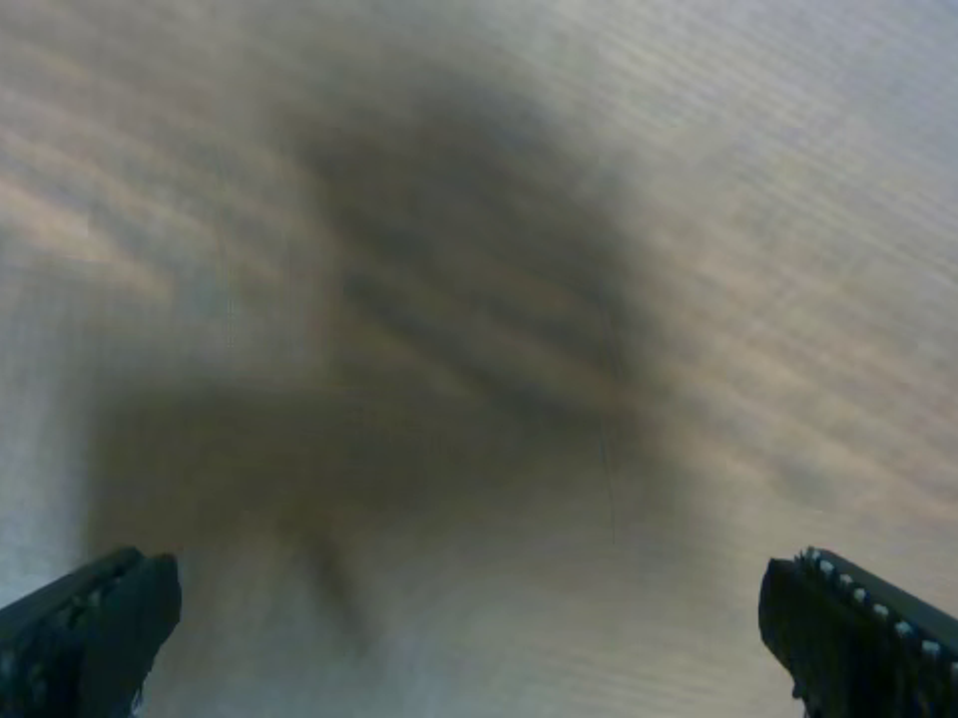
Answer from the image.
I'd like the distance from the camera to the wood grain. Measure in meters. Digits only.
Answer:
0.163
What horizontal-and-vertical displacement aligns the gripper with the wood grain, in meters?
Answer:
0.001 to the right, then 0.011 up
